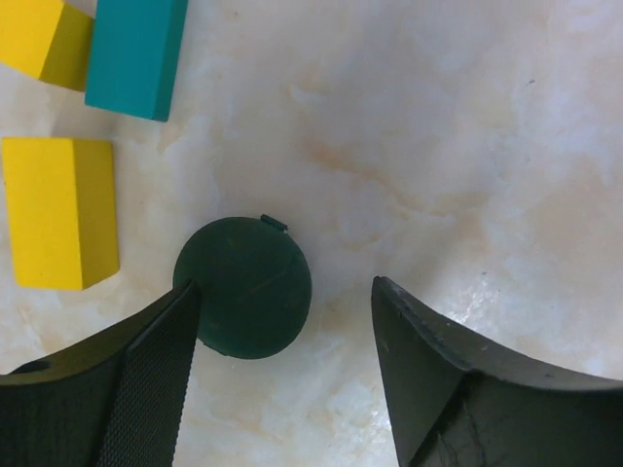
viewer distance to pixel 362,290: 6.1 inches
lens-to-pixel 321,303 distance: 6.2 inches
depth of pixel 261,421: 6.5 inches
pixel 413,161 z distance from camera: 5.8 inches
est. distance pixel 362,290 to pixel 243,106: 3.1 inches
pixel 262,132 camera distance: 5.8 inches
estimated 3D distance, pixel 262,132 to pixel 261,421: 4.4 inches
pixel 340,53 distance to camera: 5.6 inches
